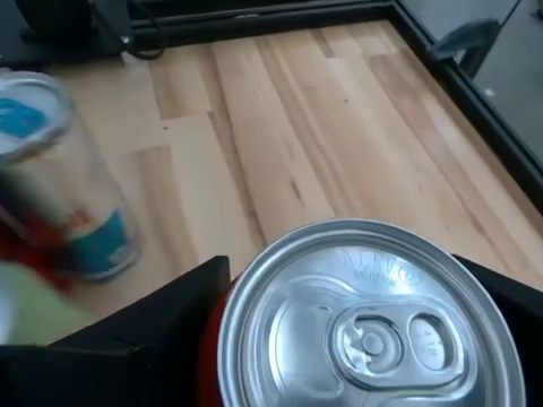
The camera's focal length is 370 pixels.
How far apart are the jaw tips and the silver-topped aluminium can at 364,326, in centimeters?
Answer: 3.7
